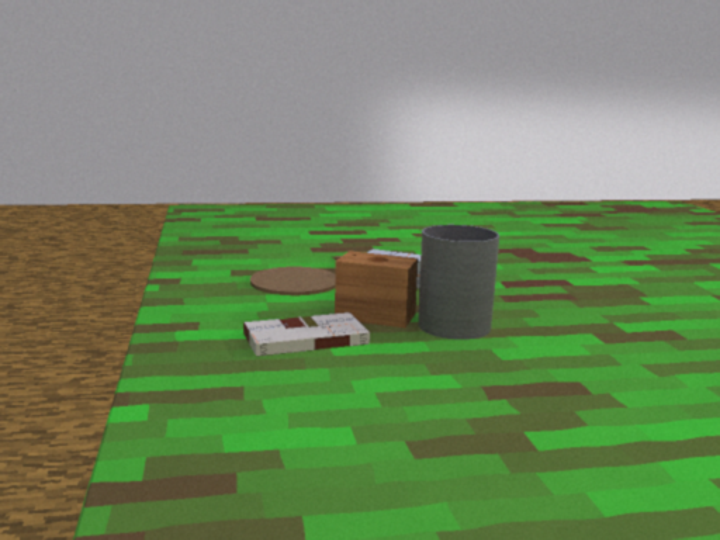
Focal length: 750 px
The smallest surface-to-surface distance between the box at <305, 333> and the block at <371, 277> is 0.009 metres.
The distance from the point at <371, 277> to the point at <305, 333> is 0.085 metres.
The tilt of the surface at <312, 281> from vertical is 90 degrees.
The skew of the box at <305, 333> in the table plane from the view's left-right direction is 20 degrees.
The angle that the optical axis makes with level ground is 16 degrees.
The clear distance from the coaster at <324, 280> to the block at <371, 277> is 0.046 metres.
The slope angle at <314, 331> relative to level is 2 degrees.
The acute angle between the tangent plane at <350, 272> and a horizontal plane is 90 degrees.
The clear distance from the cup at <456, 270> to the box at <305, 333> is 0.055 metres.
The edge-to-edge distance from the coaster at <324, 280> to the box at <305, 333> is 0.090 metres.
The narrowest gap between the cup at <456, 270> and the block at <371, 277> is 0.007 metres.
